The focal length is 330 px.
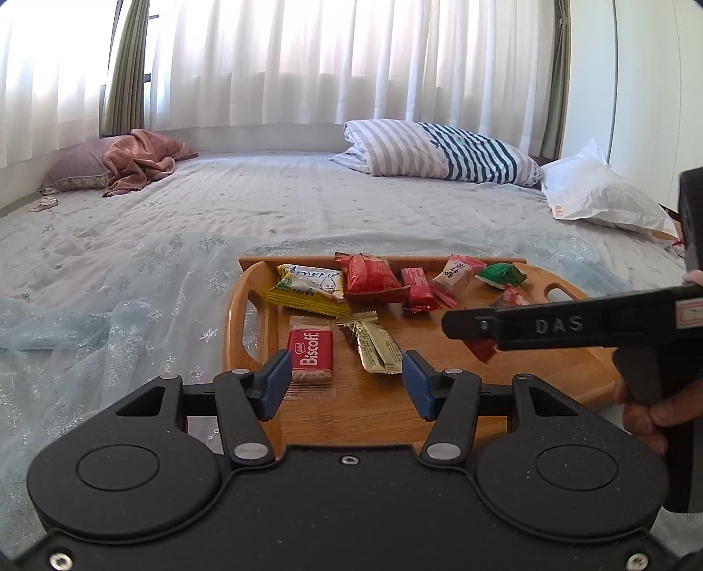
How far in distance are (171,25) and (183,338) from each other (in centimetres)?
164.9

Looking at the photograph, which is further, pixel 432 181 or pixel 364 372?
pixel 432 181

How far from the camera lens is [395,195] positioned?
82.1 cm

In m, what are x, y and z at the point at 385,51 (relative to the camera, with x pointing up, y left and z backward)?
(1.088, -0.171, -1.306)

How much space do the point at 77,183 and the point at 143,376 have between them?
3.223ft

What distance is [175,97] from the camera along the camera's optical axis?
1.243m

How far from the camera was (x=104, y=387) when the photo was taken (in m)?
0.158

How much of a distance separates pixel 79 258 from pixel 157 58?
1366 millimetres

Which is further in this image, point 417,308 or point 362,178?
point 362,178

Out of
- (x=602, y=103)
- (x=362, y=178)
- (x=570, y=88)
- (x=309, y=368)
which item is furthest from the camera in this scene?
(x=570, y=88)

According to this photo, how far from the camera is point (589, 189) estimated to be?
83.2 cm

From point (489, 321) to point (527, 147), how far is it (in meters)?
1.917

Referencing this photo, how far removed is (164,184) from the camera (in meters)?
0.759

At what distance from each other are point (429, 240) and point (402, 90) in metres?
1.287

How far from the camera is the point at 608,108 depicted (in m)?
1.052

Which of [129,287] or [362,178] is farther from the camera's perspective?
[362,178]

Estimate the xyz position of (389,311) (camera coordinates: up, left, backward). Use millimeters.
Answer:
(-31, -36, -305)

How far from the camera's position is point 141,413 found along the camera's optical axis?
7.2 cm

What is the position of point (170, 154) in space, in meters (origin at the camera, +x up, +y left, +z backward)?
(0.496, 0.727, -1.118)

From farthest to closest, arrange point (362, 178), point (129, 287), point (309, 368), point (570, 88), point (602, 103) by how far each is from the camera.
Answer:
point (570, 88), point (602, 103), point (362, 178), point (129, 287), point (309, 368)

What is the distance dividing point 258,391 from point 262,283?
0.685 ft

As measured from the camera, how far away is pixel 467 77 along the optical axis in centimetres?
143.6

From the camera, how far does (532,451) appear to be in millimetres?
53
